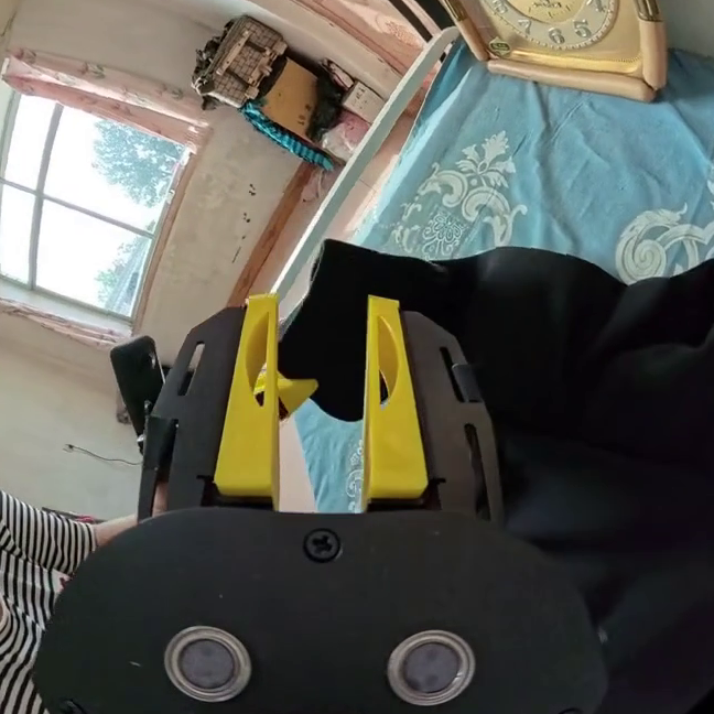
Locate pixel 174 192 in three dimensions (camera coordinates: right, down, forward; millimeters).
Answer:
(-2189, -1930, 2948)

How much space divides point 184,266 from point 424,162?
12.784ft

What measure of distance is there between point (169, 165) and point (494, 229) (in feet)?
13.112

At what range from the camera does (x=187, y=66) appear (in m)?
2.013

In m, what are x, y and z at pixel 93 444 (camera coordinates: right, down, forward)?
(-4.017, 1.546, 3.665)

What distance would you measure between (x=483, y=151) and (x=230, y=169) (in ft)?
11.217

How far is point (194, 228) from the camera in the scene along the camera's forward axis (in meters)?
3.327

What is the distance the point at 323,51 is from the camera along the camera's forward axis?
1567mm

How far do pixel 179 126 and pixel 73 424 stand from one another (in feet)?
15.153

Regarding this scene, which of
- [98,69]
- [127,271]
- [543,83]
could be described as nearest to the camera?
[543,83]

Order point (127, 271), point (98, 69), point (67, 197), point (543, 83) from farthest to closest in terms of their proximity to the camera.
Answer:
1. point (127, 271)
2. point (67, 197)
3. point (98, 69)
4. point (543, 83)

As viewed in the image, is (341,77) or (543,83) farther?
(341,77)

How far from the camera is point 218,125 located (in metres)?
2.552

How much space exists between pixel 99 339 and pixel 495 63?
565.2cm

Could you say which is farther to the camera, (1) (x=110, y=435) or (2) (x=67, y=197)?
(1) (x=110, y=435)

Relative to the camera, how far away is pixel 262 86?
1807mm

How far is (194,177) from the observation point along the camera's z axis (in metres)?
2.902

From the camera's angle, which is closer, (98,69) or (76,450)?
(98,69)

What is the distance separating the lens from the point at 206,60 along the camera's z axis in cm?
157.6

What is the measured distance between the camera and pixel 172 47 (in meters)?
1.793

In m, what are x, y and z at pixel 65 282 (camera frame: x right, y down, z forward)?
(-4.531, -0.982, 3.374)

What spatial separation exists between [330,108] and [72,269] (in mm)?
4384

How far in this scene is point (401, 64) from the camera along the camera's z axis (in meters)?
1.452
